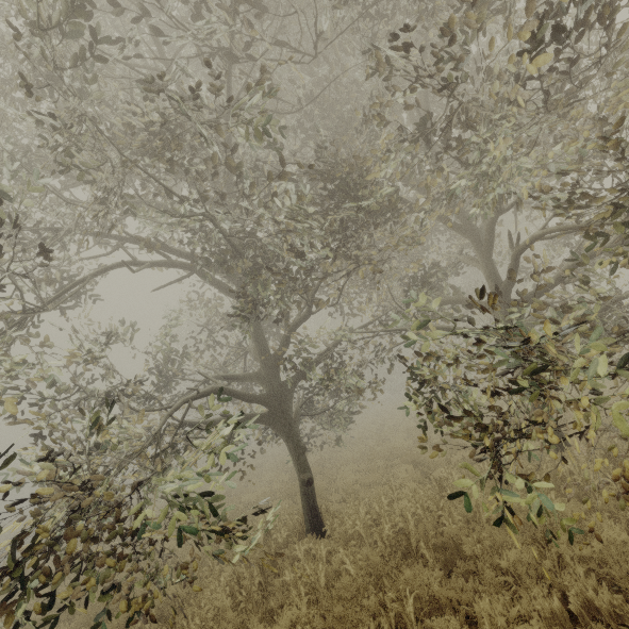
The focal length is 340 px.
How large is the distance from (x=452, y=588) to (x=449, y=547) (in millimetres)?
819

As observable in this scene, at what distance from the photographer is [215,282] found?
8.77 metres

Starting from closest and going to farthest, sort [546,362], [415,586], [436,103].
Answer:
1. [546,362]
2. [415,586]
3. [436,103]

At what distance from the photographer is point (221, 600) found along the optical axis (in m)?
5.66

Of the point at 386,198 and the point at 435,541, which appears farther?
the point at 386,198

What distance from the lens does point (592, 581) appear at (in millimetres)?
3876

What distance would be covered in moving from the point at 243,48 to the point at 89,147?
282cm

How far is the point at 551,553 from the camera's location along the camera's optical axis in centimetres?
423

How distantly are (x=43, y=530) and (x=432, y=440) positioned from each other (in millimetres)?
11765

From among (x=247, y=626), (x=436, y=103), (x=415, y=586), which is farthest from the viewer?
(x=436, y=103)

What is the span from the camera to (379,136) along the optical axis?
7.48 meters

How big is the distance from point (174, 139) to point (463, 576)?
7.89 m

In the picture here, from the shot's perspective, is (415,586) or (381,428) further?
(381,428)

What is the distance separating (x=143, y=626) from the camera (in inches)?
240

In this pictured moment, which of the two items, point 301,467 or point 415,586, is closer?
point 415,586

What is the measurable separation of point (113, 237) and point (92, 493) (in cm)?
574

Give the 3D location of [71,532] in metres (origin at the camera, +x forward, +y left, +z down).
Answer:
(3.60, 2.57, 2.33)

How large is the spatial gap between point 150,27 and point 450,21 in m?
4.31

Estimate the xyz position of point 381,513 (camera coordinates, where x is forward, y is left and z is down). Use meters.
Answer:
(6.66, -1.34, 3.97)

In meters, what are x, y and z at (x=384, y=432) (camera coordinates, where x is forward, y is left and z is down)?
(16.65, -3.50, 5.87)

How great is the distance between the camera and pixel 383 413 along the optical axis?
2563 centimetres

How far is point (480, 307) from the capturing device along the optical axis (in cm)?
315

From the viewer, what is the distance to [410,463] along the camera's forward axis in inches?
421
